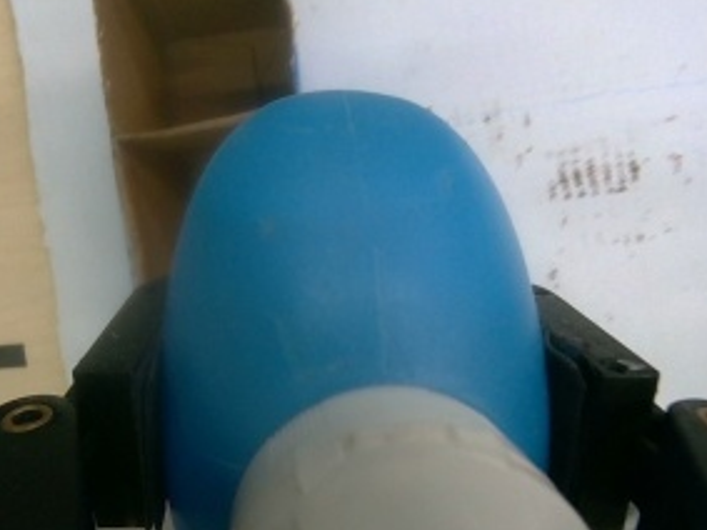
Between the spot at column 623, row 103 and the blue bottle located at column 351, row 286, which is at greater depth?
the spot at column 623, row 103
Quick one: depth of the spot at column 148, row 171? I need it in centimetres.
about 29.5 cm
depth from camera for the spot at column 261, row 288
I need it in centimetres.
about 7.3 cm
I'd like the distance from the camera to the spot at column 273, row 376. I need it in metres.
about 0.069 m
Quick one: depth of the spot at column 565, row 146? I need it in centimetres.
about 45.8 cm
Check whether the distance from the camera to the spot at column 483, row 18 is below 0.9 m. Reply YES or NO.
YES
